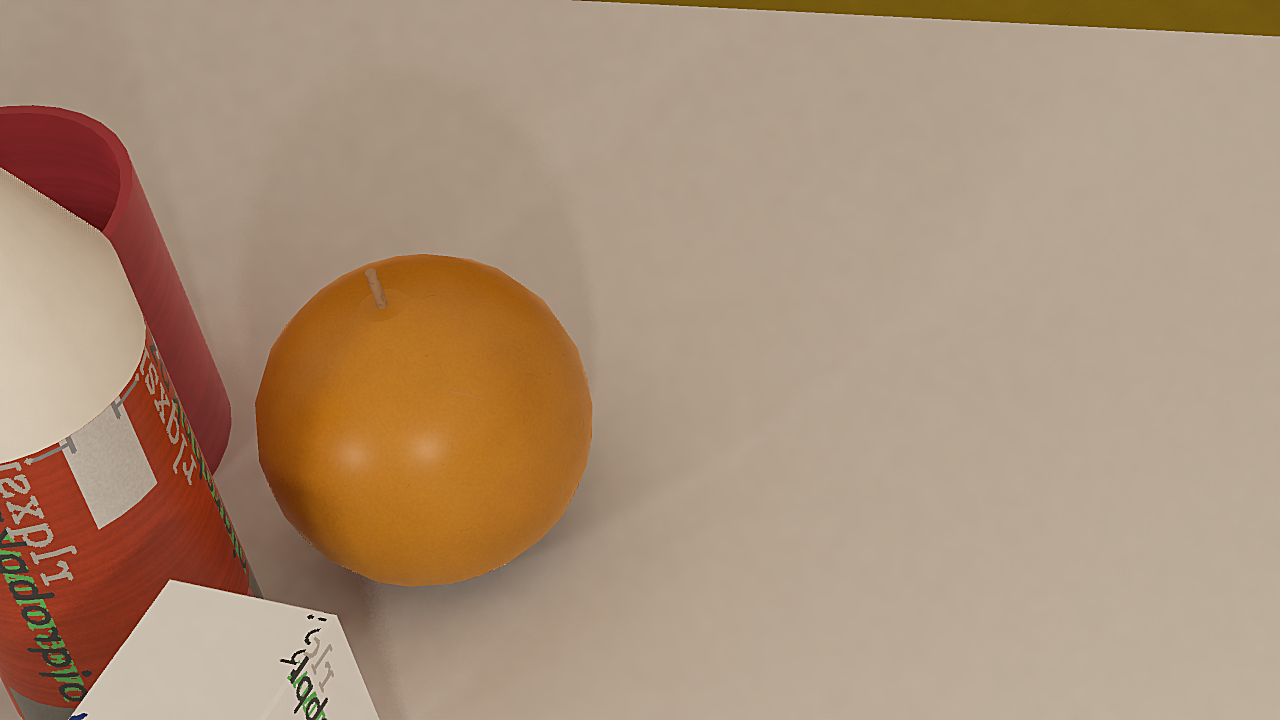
Which is closer to the camera if you compare the spot at pixel (1, 544) and the spot at pixel (104, 210)?
the spot at pixel (1, 544)
Compute the depth of the spot at pixel (100, 655) in camera coordinates. No need to be exact.
0.79 m
Length of the straight line joining the spot at pixel (321, 496) and the spot at pixel (104, 210)? No need to be exact.
0.13 m
For this image, determine the depth of the spot at pixel (321, 496). No need to be exact.
0.81 m
depth of the spot at pixel (569, 469)
No need to be exact.
0.82 m
How far is the spot at pixel (214, 678) from where the picture was taken? No need to be exact.
0.71 m
At what distance from the camera does the spot at pixel (160, 374) appear? No need to be exact.
0.78 m
What's the spatial distance between the spot at pixel (100, 655) and the spot at pixel (569, 469)? No need to be exact.
0.11 m
